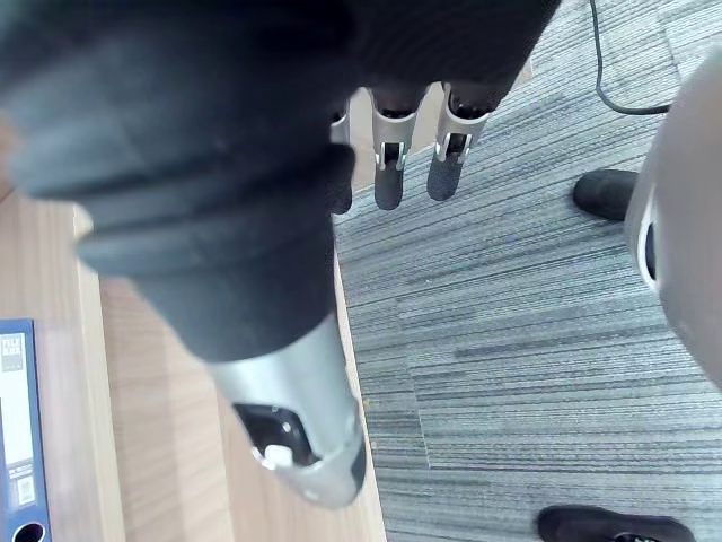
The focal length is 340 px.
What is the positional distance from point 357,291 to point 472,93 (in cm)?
60.9

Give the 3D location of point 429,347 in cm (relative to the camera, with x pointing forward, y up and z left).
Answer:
(62.7, -11.7, -14.5)

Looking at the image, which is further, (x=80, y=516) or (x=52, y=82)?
(x=80, y=516)

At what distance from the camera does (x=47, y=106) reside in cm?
3.8

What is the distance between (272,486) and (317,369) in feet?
2.577

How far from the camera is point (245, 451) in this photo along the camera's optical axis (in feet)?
2.480

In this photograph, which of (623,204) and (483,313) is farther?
(483,313)

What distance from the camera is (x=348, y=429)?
0.073 m

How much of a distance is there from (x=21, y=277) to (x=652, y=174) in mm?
580

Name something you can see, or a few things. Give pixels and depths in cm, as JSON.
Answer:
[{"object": "carpet", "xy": [508, 340], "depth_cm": 56.2}]

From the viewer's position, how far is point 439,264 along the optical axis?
622 mm

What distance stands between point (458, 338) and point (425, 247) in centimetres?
17.3

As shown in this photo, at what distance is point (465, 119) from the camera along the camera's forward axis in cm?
12.3

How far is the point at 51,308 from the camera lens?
365 mm

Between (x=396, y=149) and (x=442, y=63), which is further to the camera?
(x=396, y=149)

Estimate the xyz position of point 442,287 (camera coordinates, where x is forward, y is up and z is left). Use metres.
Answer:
(0.617, -0.007, -0.167)

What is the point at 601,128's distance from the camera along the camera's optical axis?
19.81 inches

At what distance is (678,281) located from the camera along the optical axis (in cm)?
11.8
